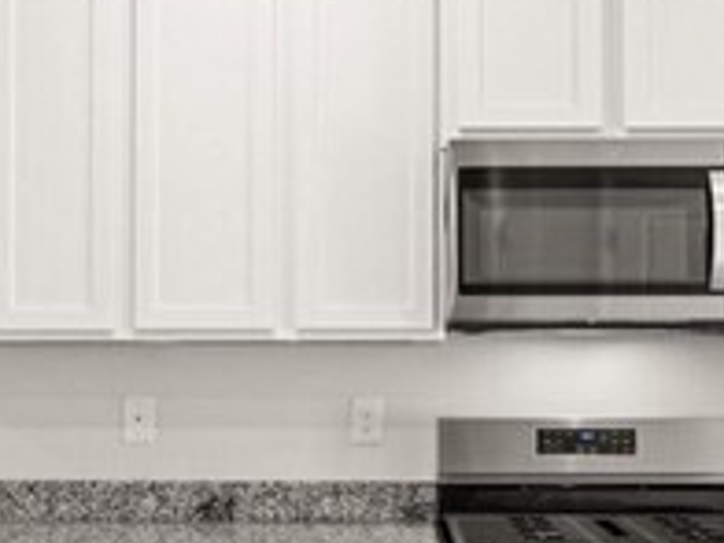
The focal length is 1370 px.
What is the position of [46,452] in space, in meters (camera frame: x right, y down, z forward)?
(-0.82, 0.47, 3.53)

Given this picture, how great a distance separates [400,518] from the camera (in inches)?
136

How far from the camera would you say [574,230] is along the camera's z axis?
10.1 ft

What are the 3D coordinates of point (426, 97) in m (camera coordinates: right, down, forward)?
(0.15, -0.40, 3.19)

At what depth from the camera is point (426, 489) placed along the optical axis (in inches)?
137

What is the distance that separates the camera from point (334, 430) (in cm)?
351

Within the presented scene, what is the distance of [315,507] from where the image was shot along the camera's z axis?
347 centimetres

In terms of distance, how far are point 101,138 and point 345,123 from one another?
22.2 inches

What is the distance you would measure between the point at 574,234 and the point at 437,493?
0.80m

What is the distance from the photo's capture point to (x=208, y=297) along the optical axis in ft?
10.4

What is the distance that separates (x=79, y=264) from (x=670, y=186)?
4.48 ft

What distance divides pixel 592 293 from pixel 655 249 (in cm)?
17

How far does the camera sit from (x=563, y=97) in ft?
10.2

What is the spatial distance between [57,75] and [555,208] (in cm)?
119

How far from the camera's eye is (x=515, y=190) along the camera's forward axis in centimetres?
310

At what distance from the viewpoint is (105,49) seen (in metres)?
3.21

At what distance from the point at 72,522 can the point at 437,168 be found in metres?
1.30

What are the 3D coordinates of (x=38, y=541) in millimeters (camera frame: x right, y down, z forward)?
(-744, 623, 3132)
